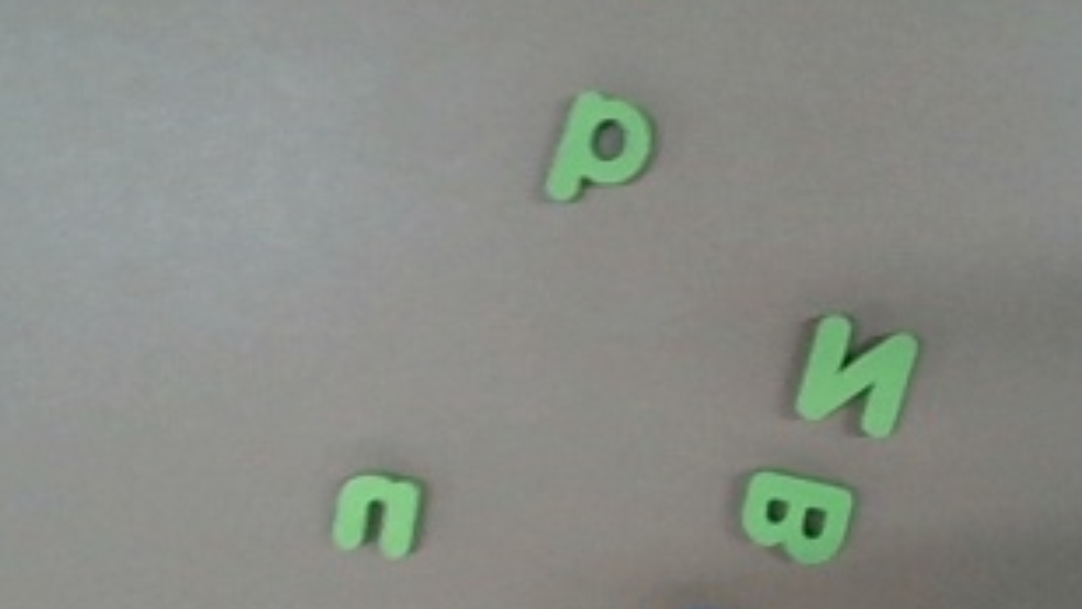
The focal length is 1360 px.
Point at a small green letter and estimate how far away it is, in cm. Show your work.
Pixel: (583, 166)
Endpoints: (559, 140), (642, 167)
Apparent size = √((642 - 559)² + (167 - 140)²) = 87 px
Physical size ≈ 2.5 cm
Depth = focal length × physical size / apparent size = 1360 × 2.5 / 87 = 39.1 cm
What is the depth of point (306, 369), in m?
0.410
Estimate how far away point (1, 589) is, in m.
0.421
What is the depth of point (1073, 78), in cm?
39.5
